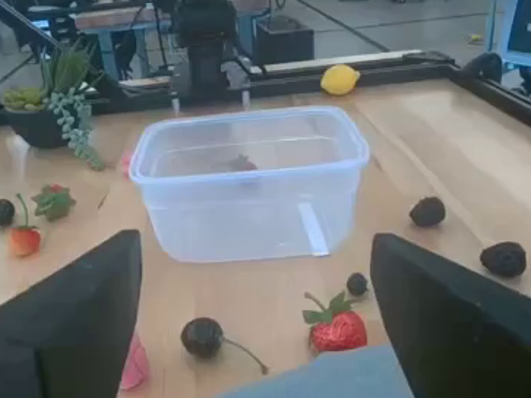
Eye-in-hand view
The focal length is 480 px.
Is it accurate to tell a viewer of this photo that the strawberry @ [338, 325] sits on the left side of the dark cherry @ [202, 337]?
No

Looking at this photo, which side of the dark cherry @ [202, 337] holds the strawberry @ [338, 325], left or right?
Right

